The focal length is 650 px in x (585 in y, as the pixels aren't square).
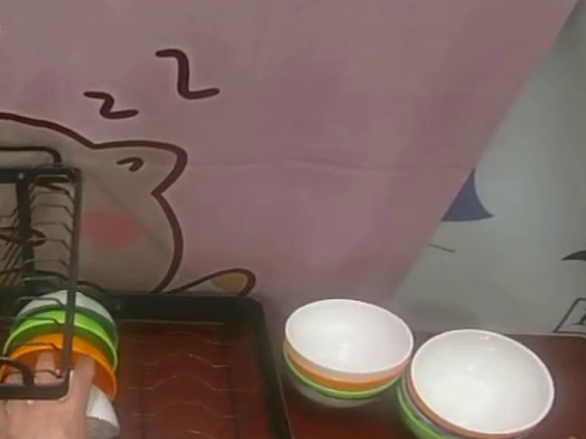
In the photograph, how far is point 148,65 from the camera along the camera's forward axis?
0.527 metres

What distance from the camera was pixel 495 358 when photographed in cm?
64.5

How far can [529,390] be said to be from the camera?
0.643 meters

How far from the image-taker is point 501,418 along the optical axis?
2.073ft

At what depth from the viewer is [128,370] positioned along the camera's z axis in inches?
26.68

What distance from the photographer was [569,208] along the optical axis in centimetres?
72.9

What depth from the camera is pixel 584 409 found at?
79.6 cm

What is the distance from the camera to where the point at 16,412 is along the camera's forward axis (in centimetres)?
46.1
